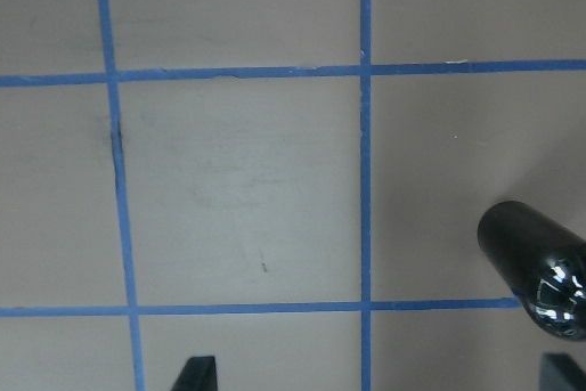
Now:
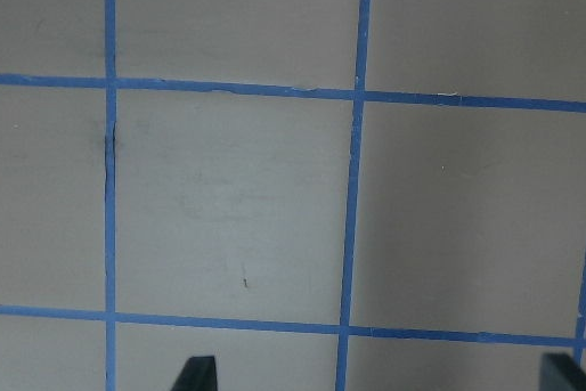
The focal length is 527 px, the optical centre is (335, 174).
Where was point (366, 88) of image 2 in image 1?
[372, 62]
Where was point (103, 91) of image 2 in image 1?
[104, 86]
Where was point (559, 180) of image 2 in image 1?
[574, 141]
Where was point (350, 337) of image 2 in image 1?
[373, 313]
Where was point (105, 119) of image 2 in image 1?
[109, 114]
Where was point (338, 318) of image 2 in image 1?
[359, 295]
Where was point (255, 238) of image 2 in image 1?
[271, 223]
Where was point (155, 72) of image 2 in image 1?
[155, 62]
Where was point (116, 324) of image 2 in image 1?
[139, 317]
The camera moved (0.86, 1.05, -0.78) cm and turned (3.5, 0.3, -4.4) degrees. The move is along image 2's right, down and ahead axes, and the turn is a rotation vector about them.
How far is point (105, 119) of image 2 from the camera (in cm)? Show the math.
In image 1: (109, 114)
Lens distortion: small
Without the rotation = (109, 114) rotated by (-3.5, -0.3, 4.4) degrees = (111, 129)
Parallax in y = 129 − 119 = 10 px
Pixels from centre = 129 − 174 = -45 px
Depth = (focal length × move down − pixels from centre × move ahead) / parallax = (527 × 1.05 − (-45) × (-0.78)) / 10 = (553.35 − 35.1) / 10 = 518.25 / 10 = 51.8 cm
